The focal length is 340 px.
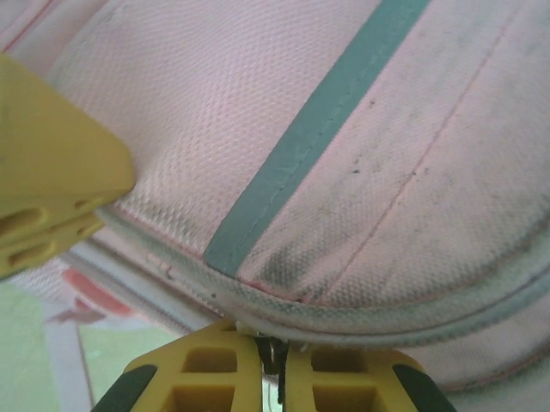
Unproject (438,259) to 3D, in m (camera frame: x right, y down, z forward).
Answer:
(0.034, 0.011, 0.068)

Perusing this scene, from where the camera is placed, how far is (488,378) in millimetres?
80

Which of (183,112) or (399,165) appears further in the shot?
(183,112)

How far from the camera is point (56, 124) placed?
0.246 ft

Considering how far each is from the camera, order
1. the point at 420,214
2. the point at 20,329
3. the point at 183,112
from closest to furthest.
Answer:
the point at 420,214 → the point at 183,112 → the point at 20,329

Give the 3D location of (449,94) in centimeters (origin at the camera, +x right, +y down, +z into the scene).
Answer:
(4.1, -2.5, 7.7)

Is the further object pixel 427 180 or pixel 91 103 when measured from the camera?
pixel 91 103

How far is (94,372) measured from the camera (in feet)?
0.741

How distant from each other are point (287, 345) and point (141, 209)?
49 millimetres

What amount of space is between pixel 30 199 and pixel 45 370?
0.231 metres

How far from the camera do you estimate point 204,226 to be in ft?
0.265

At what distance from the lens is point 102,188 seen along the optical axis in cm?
8.1

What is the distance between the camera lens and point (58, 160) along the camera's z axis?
2.84 inches

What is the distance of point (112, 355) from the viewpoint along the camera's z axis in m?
0.225

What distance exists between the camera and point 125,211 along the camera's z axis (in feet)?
0.286

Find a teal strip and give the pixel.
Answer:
(318, 120)

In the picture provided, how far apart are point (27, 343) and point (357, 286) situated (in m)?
0.267

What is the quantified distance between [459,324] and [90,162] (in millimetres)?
87
